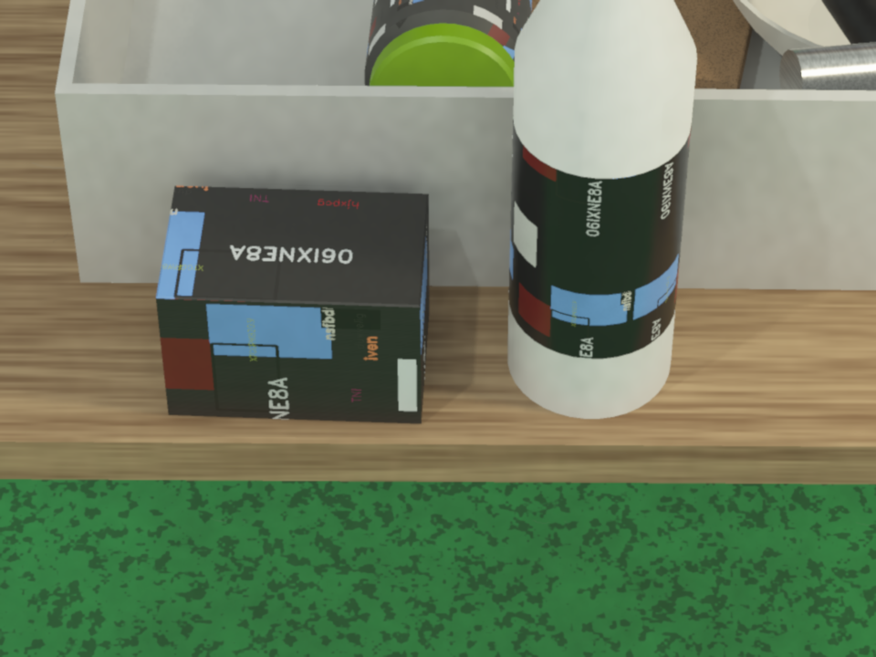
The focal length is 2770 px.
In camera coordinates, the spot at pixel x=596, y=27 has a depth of 1.1 m.
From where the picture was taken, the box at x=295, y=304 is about 1.2 m away.
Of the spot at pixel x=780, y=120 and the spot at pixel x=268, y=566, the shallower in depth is the spot at pixel x=780, y=120.
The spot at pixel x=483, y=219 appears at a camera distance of 1.3 m.
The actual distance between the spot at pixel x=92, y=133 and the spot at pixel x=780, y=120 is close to 0.3 m.
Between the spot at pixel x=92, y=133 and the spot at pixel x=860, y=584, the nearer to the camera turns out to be the spot at pixel x=92, y=133.
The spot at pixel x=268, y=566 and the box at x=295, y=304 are 1.1 m apart.
